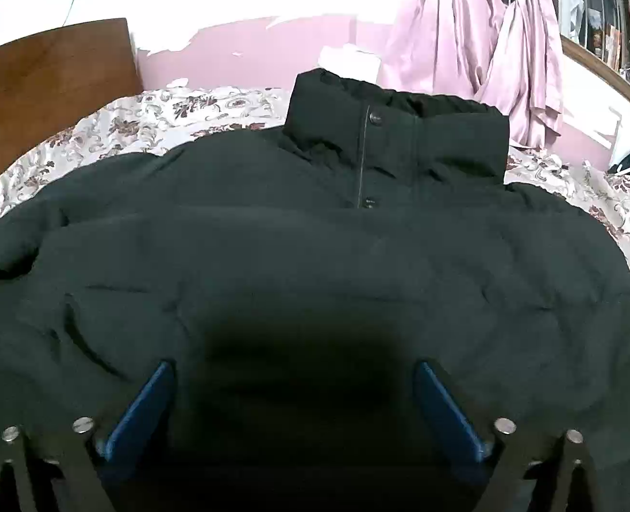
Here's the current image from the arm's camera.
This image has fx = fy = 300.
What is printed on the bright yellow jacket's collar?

The jacket is black, not yellow, and no print is visible on its collar.

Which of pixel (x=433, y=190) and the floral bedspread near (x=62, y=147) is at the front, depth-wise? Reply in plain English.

Looking at pixel (x=433, y=190) and the floral bedspread near (x=62, y=147), what sits nearer the lens is pixel (x=433, y=190).

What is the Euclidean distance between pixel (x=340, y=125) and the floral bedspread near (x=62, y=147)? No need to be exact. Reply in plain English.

Taking depth into account, pixel (x=340, y=125) and the floral bedspread near (x=62, y=147) are 920 mm apart.

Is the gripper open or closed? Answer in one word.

Open

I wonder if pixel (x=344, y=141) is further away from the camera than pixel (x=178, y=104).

no

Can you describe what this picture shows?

A dark padded jacket with a high collar is spread out on a bed with a floral cover, with pink fabric hanging behind it and gripper fingers at the bottom edge.

